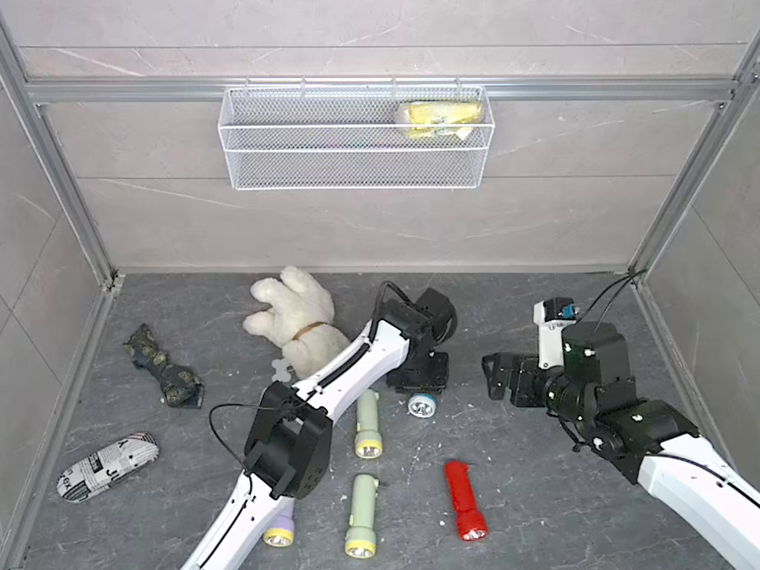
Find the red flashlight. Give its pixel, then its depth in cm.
(471, 521), 85.0 cm
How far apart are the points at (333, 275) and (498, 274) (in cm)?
36.2
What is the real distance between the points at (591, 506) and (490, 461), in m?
0.168
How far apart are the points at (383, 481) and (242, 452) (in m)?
0.304
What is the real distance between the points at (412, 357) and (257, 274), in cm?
54.7
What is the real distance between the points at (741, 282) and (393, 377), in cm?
63.3
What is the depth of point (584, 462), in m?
0.947
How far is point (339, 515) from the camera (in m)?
0.890
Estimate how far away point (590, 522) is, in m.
0.886
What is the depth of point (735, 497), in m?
0.496
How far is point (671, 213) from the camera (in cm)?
112.2
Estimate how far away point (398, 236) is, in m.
1.200
